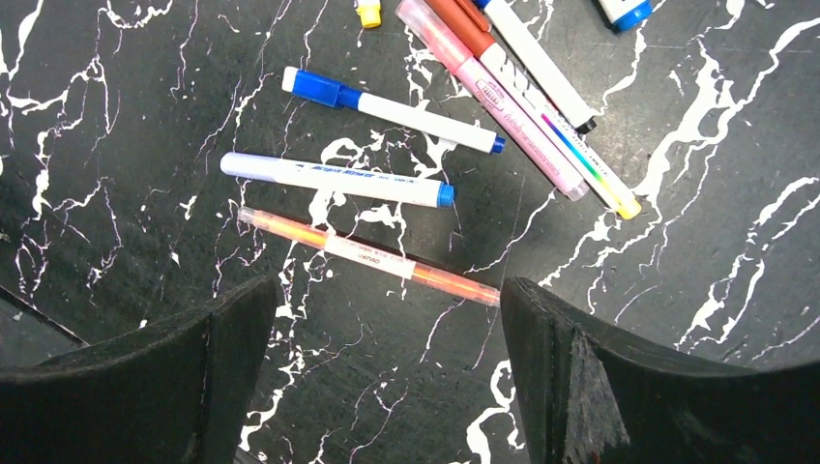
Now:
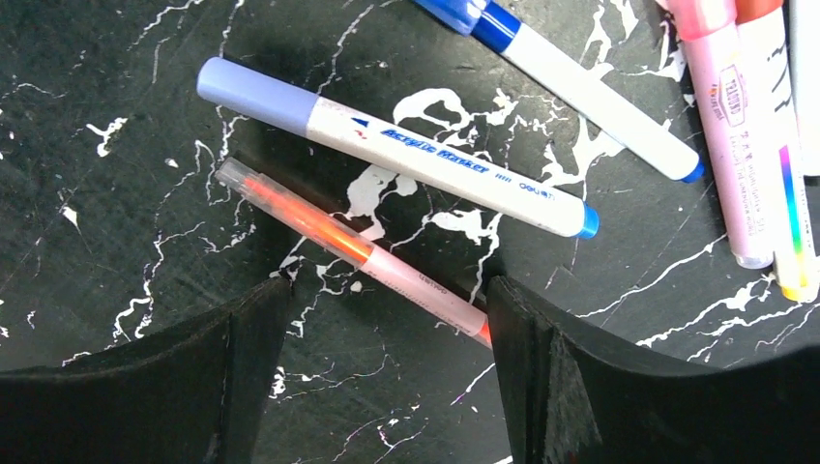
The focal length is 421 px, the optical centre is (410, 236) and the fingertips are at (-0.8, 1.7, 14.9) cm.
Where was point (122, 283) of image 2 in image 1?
[202, 297]
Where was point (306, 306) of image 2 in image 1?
[303, 293]
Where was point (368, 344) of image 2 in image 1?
[348, 317]
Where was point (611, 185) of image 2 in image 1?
[461, 168]
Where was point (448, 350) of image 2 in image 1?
[401, 313]
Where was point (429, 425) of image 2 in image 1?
[411, 385]
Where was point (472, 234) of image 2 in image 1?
[387, 221]
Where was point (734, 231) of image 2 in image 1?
[549, 176]
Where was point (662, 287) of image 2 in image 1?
[534, 233]
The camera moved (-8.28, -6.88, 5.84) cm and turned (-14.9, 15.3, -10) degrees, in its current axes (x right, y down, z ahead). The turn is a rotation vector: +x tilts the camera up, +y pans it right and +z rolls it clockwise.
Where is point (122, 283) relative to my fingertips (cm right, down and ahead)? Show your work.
Same point in image 1: (202, 297)
Lens distortion: small
Without the rotation = (202, 297) rotated by (14.9, -15.3, 10) degrees = (35, 132)
Shift in y = 132 - 283 = -151 px
Pixels from centre = 132 - 236 = -104 px
Depth = (focal length * move down - pixels from centre * move ahead) / shift = (421 * (-6.88) - (-104) * 5.84) / (-151) = (-2896.48 - (-607.36)) / (-151) = -2289.12 / (-151) = 15.2 cm
Right of the camera = (x - centre x) * depth / focal length = (122 - 410) * 15.2 / 421 = -10.4 cm
Down from the camera = (y - centre y) * depth / focal length = (283 - 236) * 15.2 / 421 = 1.7 cm
From the fingertips = (right, down, depth) - fingertips = (-10.4, 1.7, 15.2) - (-0.8, 1.7, 14.9) = (-9.6, 0.0, 0.3) cm
Would the fingertips close on that exact spot? no
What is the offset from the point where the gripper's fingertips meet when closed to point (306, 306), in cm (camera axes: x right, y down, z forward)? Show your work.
Same point in image 1: (303, 293)
Lens distortion: small
Without the rotation = (303, 293) rotated by (14.9, -15.3, 10) degrees = (171, 150)
Shift in y = 150 - 306 = -156 px
Pixels from centre = 150 - 236 = -86 px
Depth = (focal length * move down - pixels from centre * move ahead) / shift = (421 * (-6.88) - (-86) * 5.84) / (-156) = (-2896.48 - (-502.24)) / (-156) = -2394.24 / (-156) = 15.3 cm
Right of the camera = (x - centre x) * depth / focal length = (306 - 410) * 15.3 / 421 = -3.8 cm
Down from the camera = (y - centre y) * depth / focal length = (306 - 236) * 15.3 / 421 = 2.5 cm
From the fingertips = (right, down, depth) - fingertips = (-3.8, 2.5, 15.3) - (-0.8, 1.7, 14.9) = (-3.0, 0.8, 0.4) cm
Would the fingertips close on that exact spot? maybe
